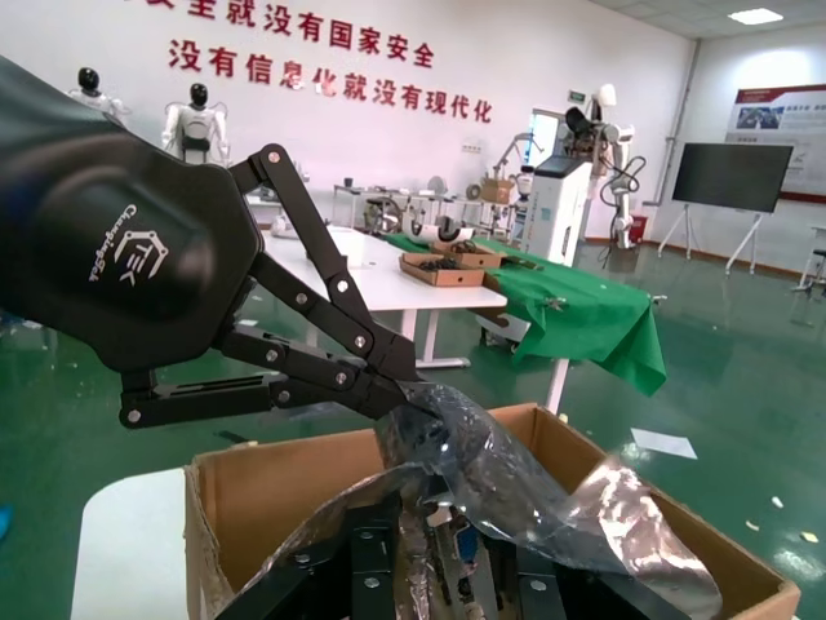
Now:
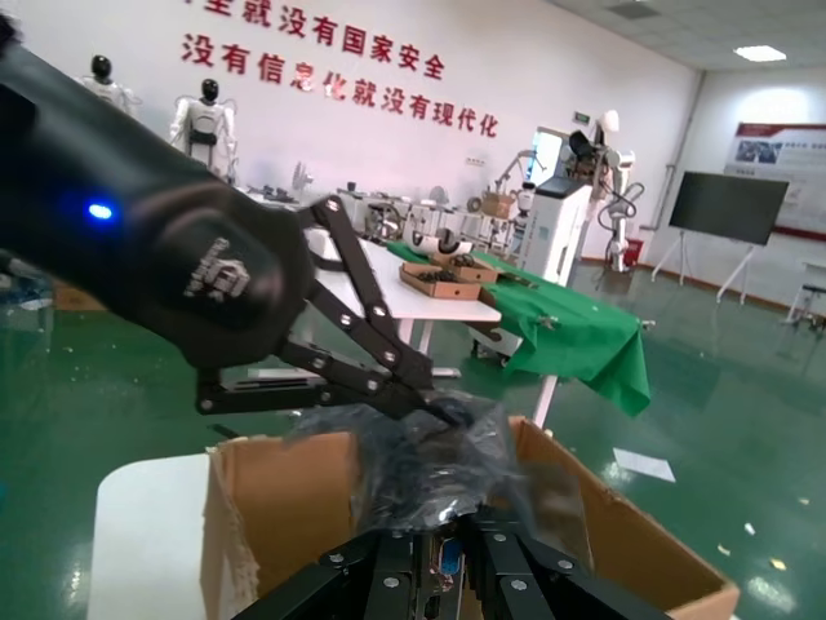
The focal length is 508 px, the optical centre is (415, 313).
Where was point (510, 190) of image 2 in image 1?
[509, 175]
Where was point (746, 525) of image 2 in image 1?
[773, 499]
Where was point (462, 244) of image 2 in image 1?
[463, 231]
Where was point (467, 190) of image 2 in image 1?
[466, 178]
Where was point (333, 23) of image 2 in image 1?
[318, 19]
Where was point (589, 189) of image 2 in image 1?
[589, 166]
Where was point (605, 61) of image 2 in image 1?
[597, 36]
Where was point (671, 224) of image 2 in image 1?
[675, 197]
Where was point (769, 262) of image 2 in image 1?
[778, 230]
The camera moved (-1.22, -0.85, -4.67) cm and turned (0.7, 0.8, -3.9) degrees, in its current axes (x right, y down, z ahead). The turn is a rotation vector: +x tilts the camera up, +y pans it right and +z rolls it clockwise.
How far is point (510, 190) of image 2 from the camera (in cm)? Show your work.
Match in image 1: (509, 175)
Lens distortion: small
With the camera's turn undone = (509, 175) rotated by (-0.7, -0.8, 3.9) degrees = (510, 188)
Disparity in y = 188 - 190 = -2 px, too small to triangulate
Depth by eye ~ 663.4 cm
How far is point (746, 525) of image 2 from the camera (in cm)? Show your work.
Match in image 1: (773, 499)
Lens distortion: small
With the camera's turn undone = (773, 499) rotated by (-0.7, -0.8, 3.9) degrees = (751, 528)
Disparity in x = 751 - 746 = 5 px, too small to triangulate
Depth by eye ~ 200.2 cm
